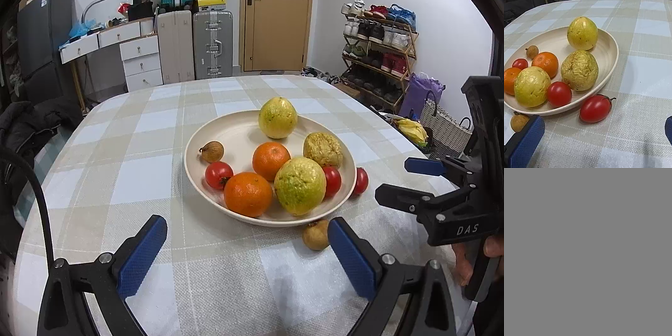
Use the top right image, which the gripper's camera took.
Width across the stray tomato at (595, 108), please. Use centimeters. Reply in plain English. The width of the stray tomato at (595, 108) is 3.3 centimeters.
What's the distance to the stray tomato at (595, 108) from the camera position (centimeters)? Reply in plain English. From where the picture was taken, the stray tomato at (595, 108) is about 16.6 centimeters away.
